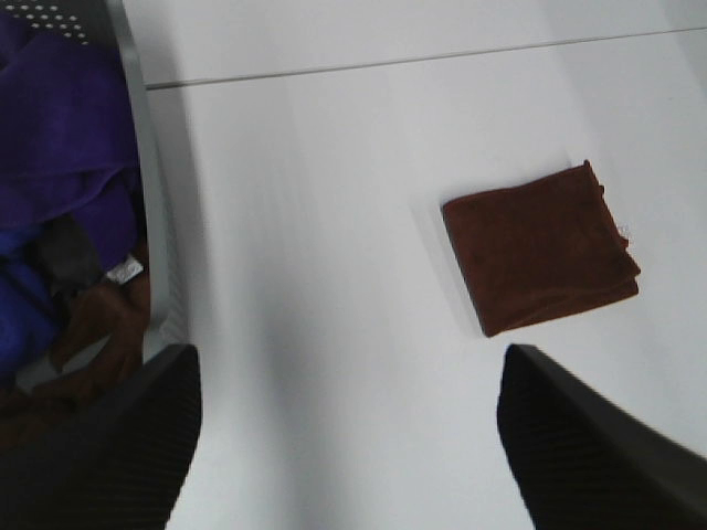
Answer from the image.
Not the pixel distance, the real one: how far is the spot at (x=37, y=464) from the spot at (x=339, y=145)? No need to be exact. approx. 494mm
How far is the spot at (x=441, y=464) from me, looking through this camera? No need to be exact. approx. 474mm
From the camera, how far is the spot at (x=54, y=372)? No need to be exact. approx. 435mm
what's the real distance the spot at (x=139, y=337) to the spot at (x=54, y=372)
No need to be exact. approx. 71mm
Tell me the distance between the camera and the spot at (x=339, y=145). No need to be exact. approx. 549mm
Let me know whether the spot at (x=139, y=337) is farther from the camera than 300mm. yes
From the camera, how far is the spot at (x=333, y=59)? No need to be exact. approx. 576mm
